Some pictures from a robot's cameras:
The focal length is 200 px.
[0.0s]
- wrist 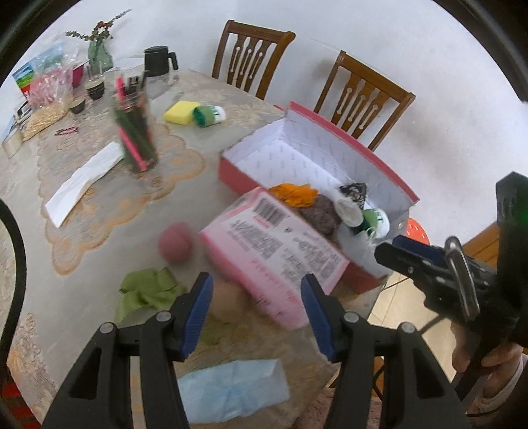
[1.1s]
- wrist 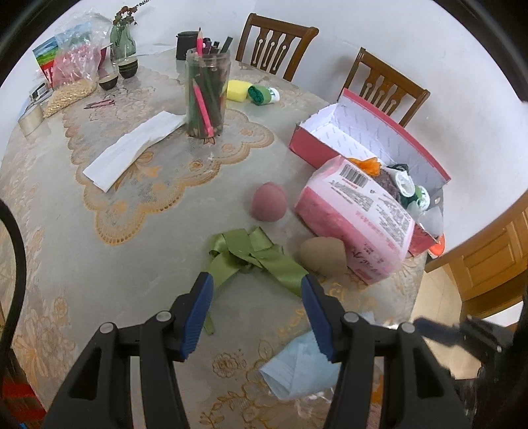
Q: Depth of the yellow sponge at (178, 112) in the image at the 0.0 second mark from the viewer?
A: The yellow sponge at (178, 112) in the image at the 0.0 second mark sits about 34.0 centimetres away.
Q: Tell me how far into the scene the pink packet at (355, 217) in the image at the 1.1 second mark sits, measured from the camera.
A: The camera is 18.8 centimetres from the pink packet at (355, 217) in the image at the 1.1 second mark.
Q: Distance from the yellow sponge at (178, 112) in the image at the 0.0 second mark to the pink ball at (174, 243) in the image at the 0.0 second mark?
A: The distance is about 29.0 centimetres.
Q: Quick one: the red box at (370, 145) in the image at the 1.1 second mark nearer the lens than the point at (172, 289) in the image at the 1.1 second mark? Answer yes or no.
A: no
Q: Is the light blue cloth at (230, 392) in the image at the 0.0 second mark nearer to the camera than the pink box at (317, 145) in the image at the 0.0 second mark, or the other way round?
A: the light blue cloth
